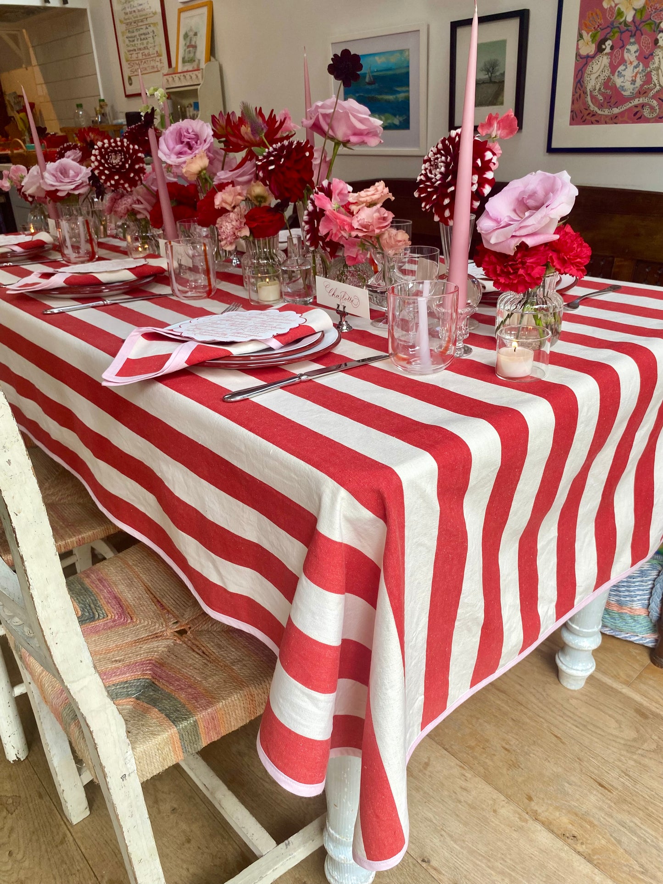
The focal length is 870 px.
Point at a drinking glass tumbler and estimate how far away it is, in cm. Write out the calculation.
Location: (422, 325)
Opposite edges: (418, 374), (425, 279)
Size in the image = √((425 − 418)² + (374 − 279)²) = 95 px
Actual size ≈ 9.6 cm
Depth = focal length × actual size ÷ size in the image = 870 × 9.6 ÷ 95 = 87.9 cm
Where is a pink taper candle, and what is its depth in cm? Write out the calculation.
Location: (159, 177)
Opposite edges: (140, 72), (171, 239)
Size in the image = √((171 − 140)² + (239 − 72)²) = 170 px
Actual size ≈ 24.5 cm
Depth = focal length × actual size ÷ size in the image = 870 × 24.5 ÷ 170 = 125.4 cm
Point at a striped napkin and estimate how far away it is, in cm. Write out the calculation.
Location: (188, 353)
Opposite edges: (102, 375), (331, 322)
Size in the image = √((331 − 102)² + (375 − 322)²) = 235 px
Actual size ≈ 24.3 cm
Depth = focal length × actual size ÷ size in the image = 870 × 24.3 ÷ 235 = 90.0 cm
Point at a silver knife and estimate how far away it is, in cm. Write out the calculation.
Location: (300, 377)
Opposite edges: (224, 399), (388, 354)
Size in the image = √((388 − 224)² + (399 − 354)²) = 170 px
Actual size ≈ 16.7 cm
Depth = focal length × actual size ÷ size in the image = 870 × 16.7 ÷ 170 = 85.5 cm
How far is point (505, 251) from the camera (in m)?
0.878
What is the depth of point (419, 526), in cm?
73.5
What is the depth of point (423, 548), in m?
0.748
